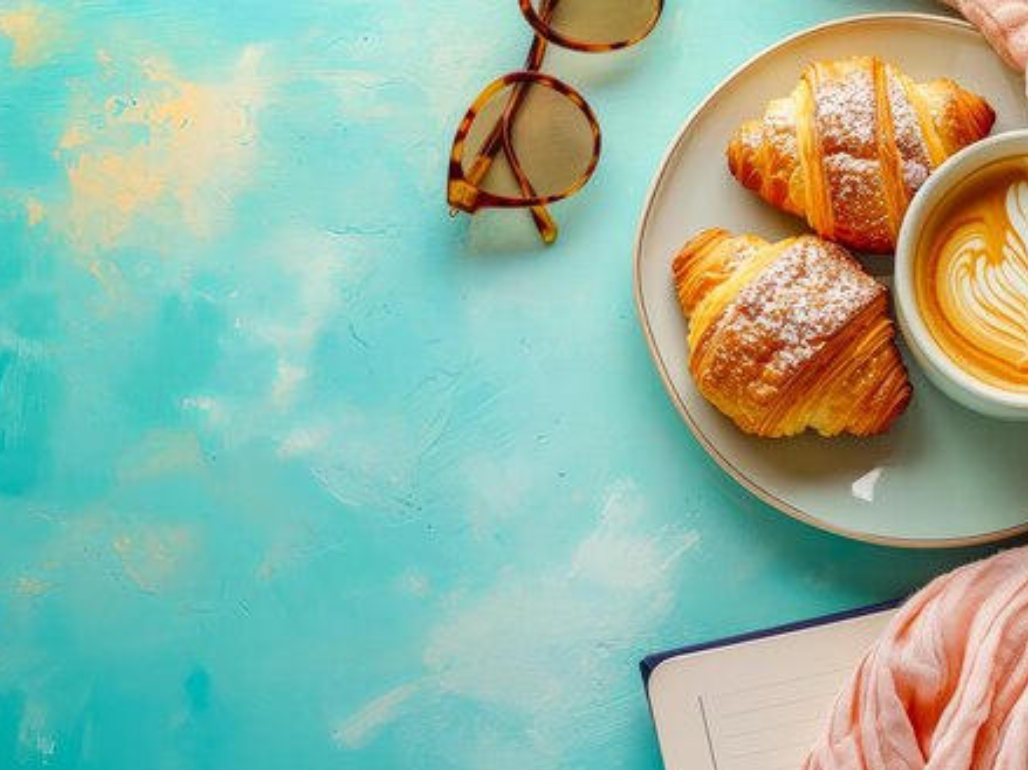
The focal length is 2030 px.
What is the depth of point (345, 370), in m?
0.78
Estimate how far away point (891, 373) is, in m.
0.73
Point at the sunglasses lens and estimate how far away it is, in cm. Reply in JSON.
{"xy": [530, 141], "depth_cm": 77.6}
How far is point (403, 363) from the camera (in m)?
0.78
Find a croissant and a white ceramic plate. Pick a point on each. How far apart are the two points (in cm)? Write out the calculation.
Croissant: pixel (855, 146), depth ≈ 72.1 cm
White ceramic plate: pixel (935, 431), depth ≈ 74.8 cm
Offset across the image ≈ 10.6 cm
Depth offset = 74.8 - 72.1 = 2.7 cm
Distance = √(offset across the image² + depth offset²) = √(10.6² + 2.7²) = 10.9 cm
